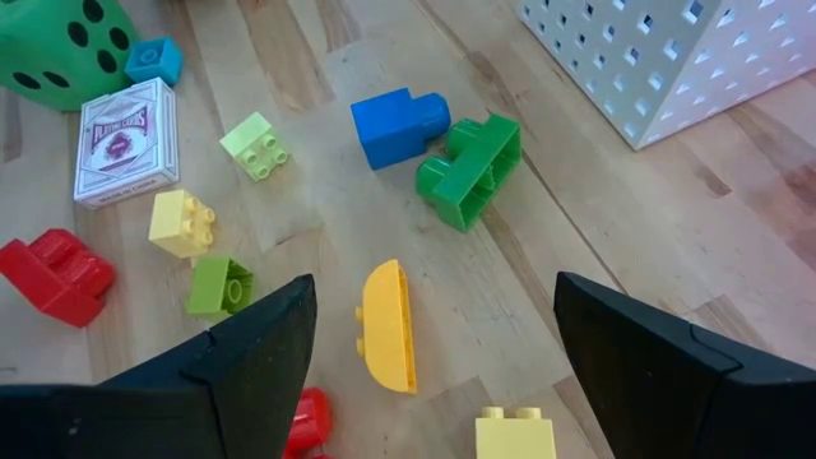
TCP approach distance the yellow-orange flat brick - 75 millimeters.
end effector lateral offset to the yellow-orange flat brick - Left 21 millimeters.
Tool tip up/down in camera frame to the yellow-orange flat brick - Down.
